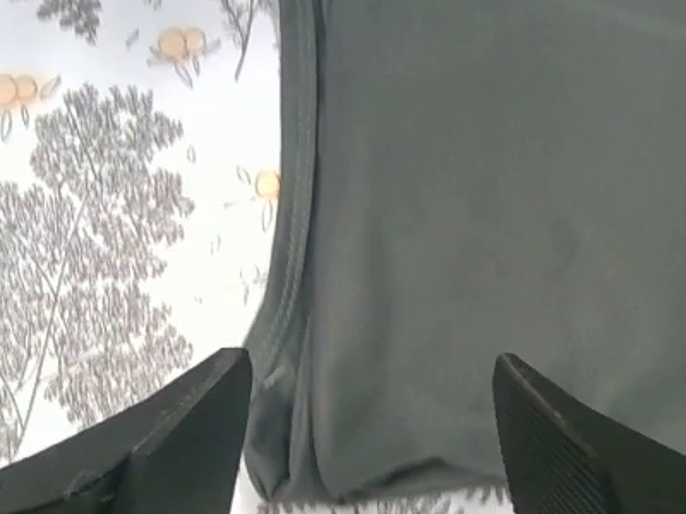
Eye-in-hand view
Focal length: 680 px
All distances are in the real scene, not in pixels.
Checking: how far is the spot at pixel column 475, row 221 from the spot at pixel column 191, row 244?
3.9 inches.
Is the spot at pixel column 168, row 499 more than 2 inches from where the picture was taken? (yes/no)
Yes.
What distance separates the spot at pixel column 273, row 290 from the camera?
9.2 inches.
